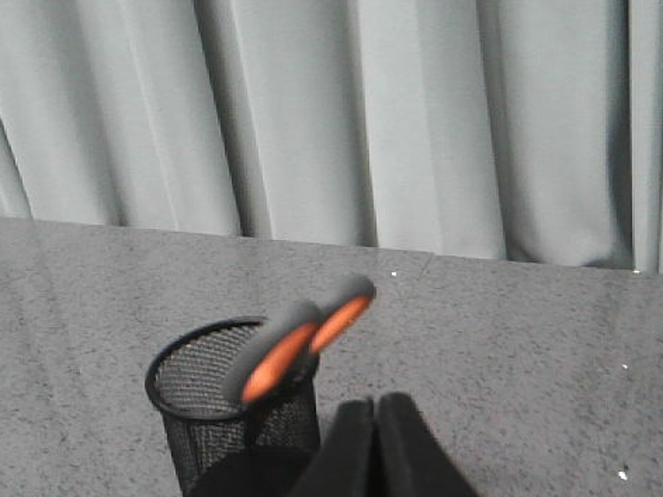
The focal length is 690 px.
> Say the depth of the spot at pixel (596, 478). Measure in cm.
38.9 cm.
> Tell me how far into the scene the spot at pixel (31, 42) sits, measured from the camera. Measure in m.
0.726 m.
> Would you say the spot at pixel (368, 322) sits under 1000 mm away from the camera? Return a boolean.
True
